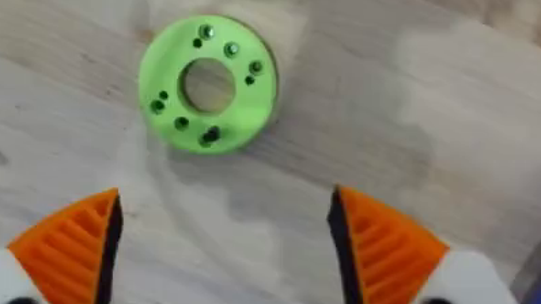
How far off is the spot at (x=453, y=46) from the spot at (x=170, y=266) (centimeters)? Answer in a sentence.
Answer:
The 3D distance between the spot at (x=170, y=266) and the spot at (x=453, y=46) comes to 24.9 cm.
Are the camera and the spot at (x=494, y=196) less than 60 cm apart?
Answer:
Yes.
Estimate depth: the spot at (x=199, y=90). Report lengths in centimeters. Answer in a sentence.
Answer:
Along the camera's viewing axis, the spot at (x=199, y=90) is 33.8 cm out.
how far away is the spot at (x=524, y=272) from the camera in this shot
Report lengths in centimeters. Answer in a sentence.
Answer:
The camera is separated from the spot at (x=524, y=272) by 37.5 cm.
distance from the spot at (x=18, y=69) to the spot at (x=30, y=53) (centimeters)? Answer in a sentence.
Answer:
The spot at (x=30, y=53) lies at a distance from the spot at (x=18, y=69) of about 1.5 cm.
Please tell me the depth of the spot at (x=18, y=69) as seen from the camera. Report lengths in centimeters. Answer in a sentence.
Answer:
The picture puts the spot at (x=18, y=69) at a depth of 33.3 cm.
